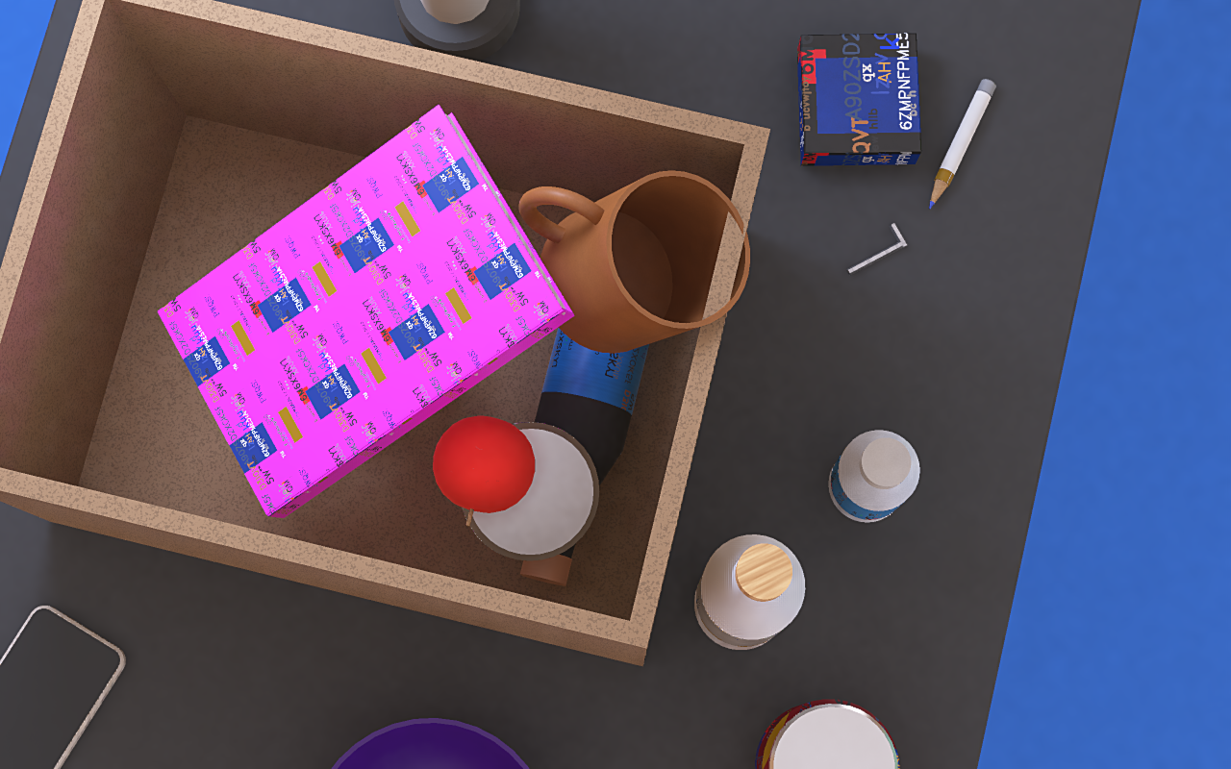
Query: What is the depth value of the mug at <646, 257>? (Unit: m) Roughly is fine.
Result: 1.2
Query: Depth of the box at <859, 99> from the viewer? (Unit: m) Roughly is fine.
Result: 1.3
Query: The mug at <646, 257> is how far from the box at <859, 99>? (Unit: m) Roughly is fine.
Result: 0.2
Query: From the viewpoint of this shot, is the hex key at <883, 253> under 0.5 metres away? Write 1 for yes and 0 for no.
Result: 0
